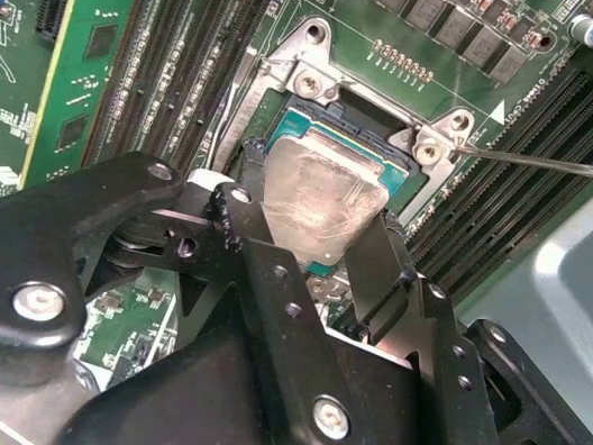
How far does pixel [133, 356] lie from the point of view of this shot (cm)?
21.6 centimetres
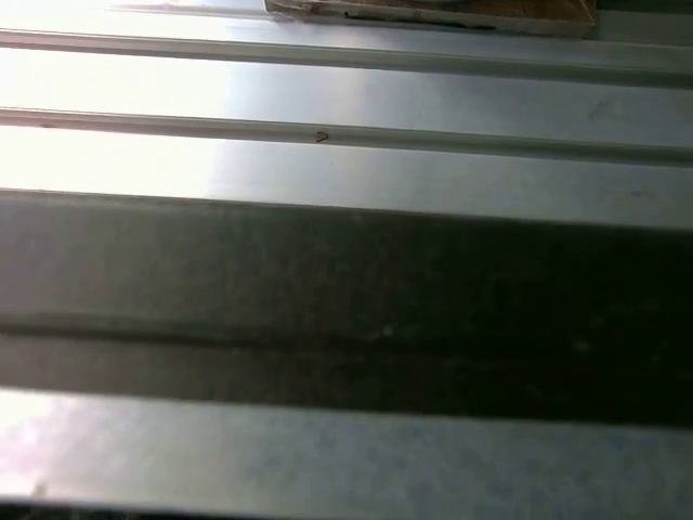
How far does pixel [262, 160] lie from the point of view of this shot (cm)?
20.1 centimetres
